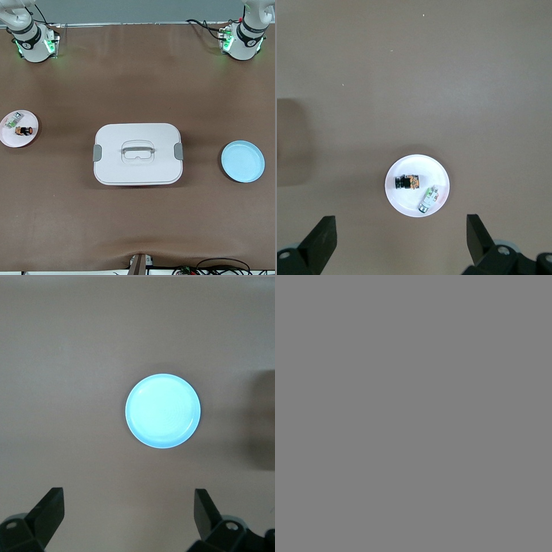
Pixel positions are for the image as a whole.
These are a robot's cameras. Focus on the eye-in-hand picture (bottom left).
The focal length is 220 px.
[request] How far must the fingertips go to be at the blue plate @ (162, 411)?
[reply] 406 mm
